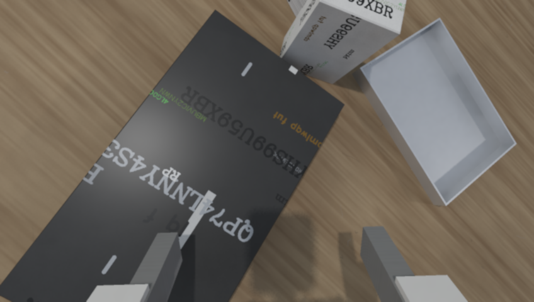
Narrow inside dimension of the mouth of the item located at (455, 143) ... 0.100 m
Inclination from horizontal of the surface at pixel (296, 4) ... 90 deg
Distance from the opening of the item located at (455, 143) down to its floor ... 0.012 m
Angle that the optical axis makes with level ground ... 75 deg
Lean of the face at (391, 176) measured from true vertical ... 90 deg
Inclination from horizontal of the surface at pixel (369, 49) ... 90 deg
